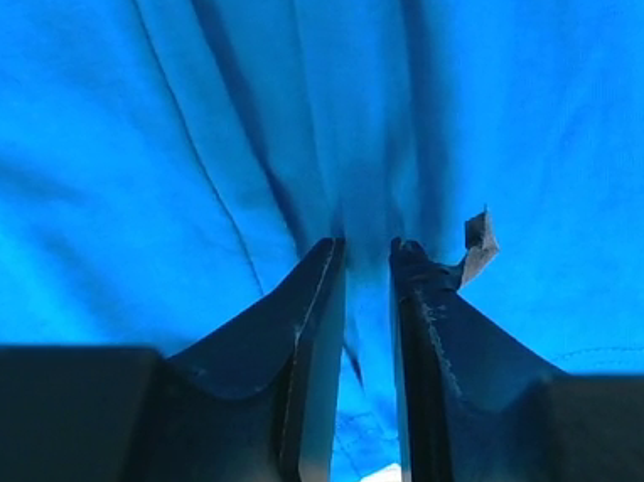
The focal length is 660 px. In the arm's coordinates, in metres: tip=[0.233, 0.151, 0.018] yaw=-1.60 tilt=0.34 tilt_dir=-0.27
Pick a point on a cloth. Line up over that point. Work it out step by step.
Cloth: at (174, 29)
Spot straight below the gripper: (363, 254)
Error right in the picture: about -0.035 m
Error up in the picture: about 0.054 m
Picture right, in the arm's axes = (cos(yaw), sin(yaw)) = (cos(-1.60), sin(-1.60)) = (-0.029, -1.000)
Picture up, in the arm's axes = (-sin(yaw), cos(yaw)) = (1.000, -0.029)
Move = error right * picture right + error up * picture up = -0.035 * (-0.029, -1.000) + 0.054 * (1.000, -0.029) = (0.055, 0.033) m
Goal = tip + move = (0.233, 0.151) + (0.055, 0.033) = (0.288, 0.184) m
Length of the move = sqrt(0.055^2 + 0.033^2) = 0.064 m
Already lined up (within 0.02 m)? 0.064 >= 0.02, so no
